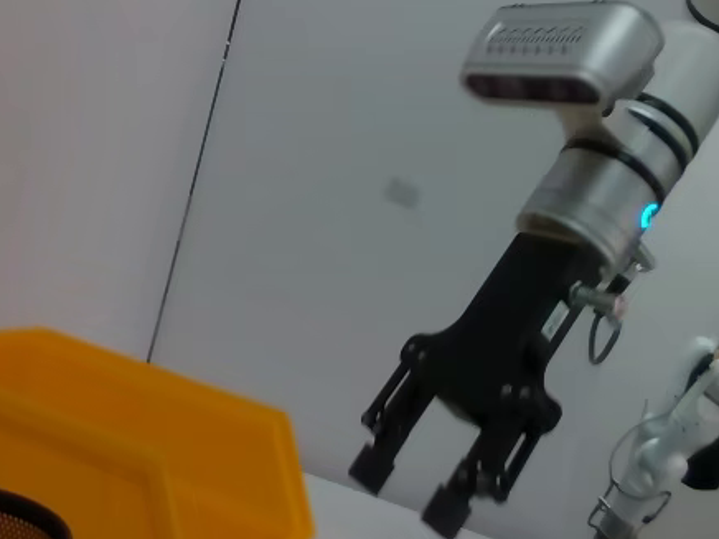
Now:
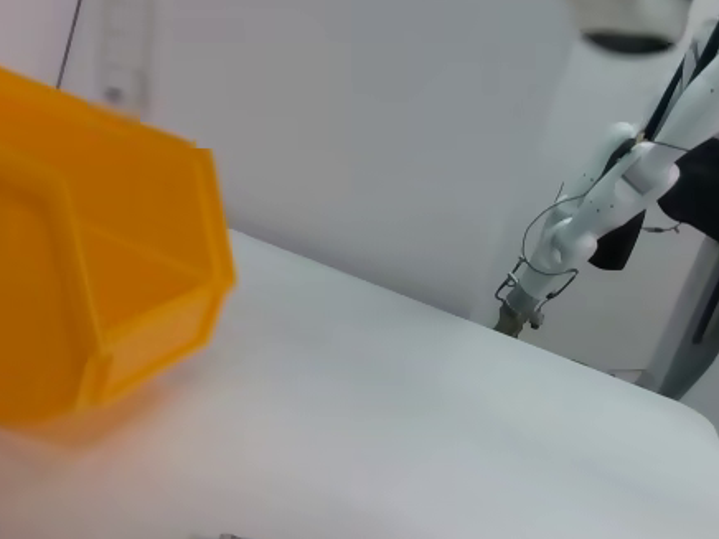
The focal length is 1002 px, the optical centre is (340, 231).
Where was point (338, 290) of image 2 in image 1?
[416, 533]
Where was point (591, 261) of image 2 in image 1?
[684, 481]
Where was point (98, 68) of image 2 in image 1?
[186, 329]
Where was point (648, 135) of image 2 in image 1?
out of view
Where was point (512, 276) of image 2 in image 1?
[603, 500]
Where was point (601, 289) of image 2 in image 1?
[699, 508]
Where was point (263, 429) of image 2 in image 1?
out of view
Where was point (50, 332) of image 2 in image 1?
out of view
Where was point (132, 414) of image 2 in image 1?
out of view
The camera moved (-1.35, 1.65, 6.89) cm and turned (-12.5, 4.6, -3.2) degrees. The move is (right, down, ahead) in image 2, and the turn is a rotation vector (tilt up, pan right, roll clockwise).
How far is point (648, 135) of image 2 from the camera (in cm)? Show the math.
Match in image 1: out of view, so can't triangulate
Depth by eye ≈ 200.5 cm
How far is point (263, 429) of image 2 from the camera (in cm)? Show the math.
Match in image 1: out of view, so can't triangulate
Depth by eye ≈ 51.3 cm
